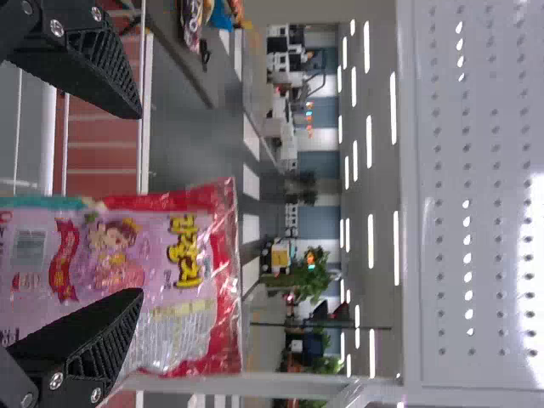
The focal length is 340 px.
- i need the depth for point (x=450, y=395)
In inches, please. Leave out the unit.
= 10.6
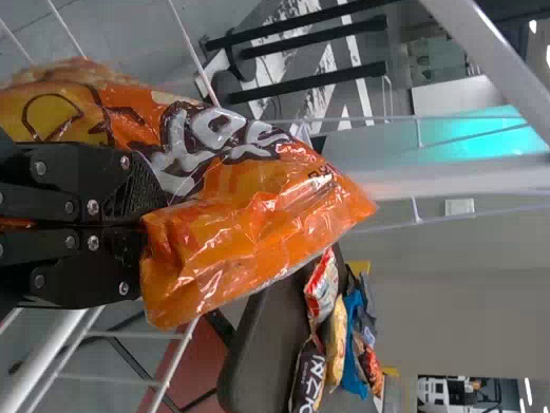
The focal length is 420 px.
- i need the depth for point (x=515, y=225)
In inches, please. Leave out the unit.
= 57.2
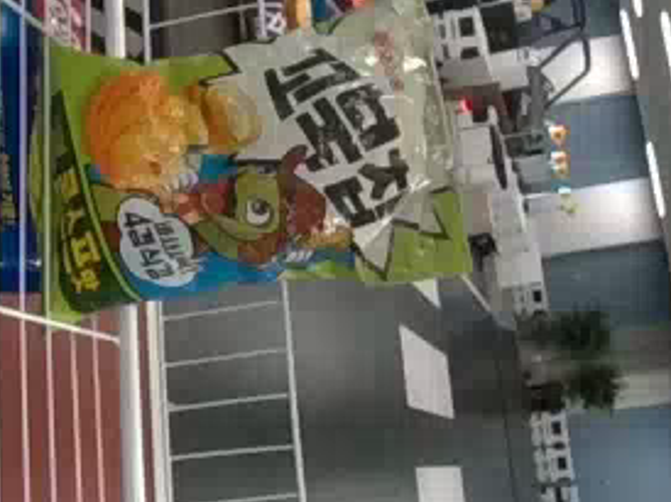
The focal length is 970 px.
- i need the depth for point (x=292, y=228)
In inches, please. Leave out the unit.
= 18.4
